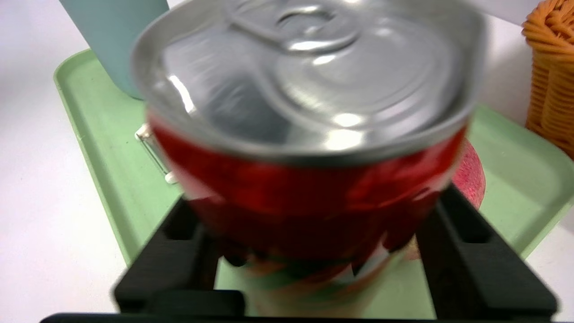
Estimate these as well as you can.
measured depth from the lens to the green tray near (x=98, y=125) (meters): 0.245
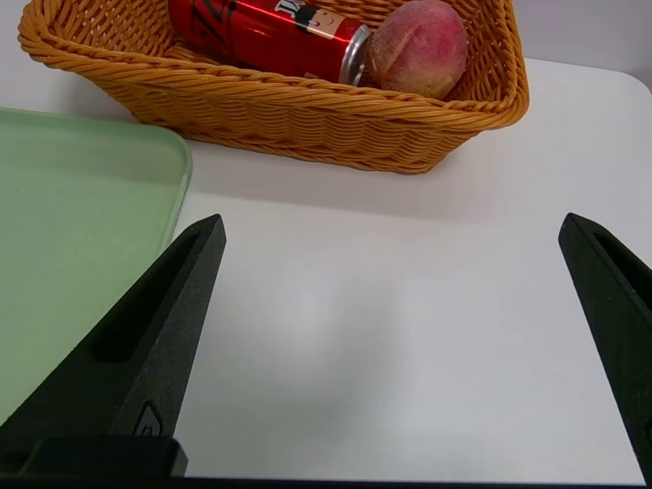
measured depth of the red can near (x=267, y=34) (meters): 0.329
